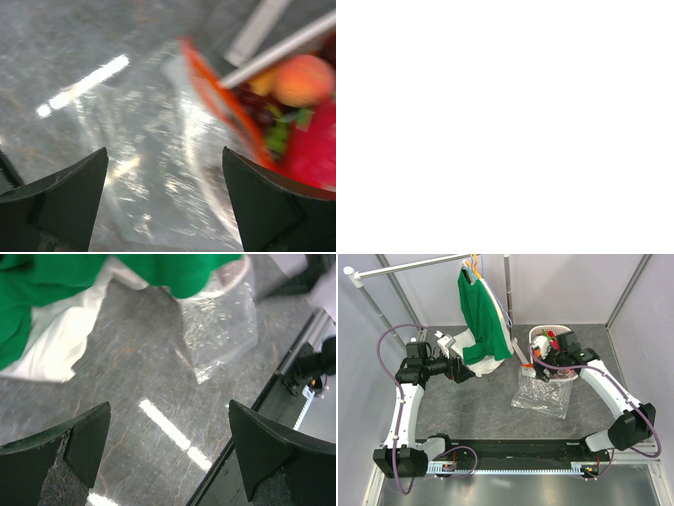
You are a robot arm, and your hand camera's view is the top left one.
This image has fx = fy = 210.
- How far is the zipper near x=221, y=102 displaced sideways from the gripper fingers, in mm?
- Right 66 millimeters
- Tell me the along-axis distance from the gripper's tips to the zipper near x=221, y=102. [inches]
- 3.8 inches
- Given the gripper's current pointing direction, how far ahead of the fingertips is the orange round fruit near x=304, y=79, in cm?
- 11.3 centimeters
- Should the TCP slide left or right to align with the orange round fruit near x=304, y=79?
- Right
